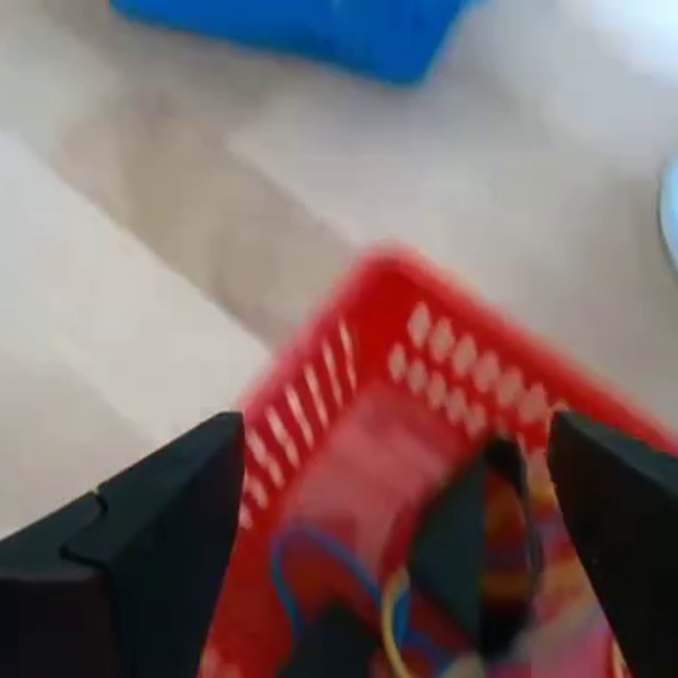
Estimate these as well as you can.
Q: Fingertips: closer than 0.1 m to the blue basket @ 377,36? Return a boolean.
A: False
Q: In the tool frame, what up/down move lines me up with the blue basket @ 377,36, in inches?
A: Move the gripper 3.1 in up.
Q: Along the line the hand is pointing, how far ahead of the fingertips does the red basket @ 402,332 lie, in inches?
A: The red basket @ 402,332 is 2.4 in ahead.
